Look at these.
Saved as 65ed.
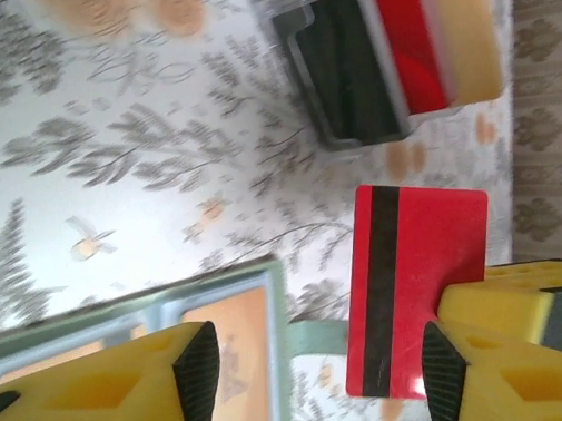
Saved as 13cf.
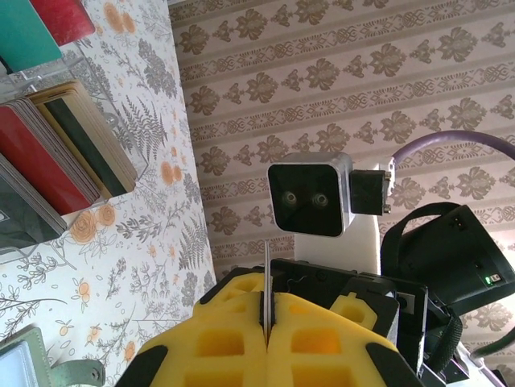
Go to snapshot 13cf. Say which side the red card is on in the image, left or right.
left
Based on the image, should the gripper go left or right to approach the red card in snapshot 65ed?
right
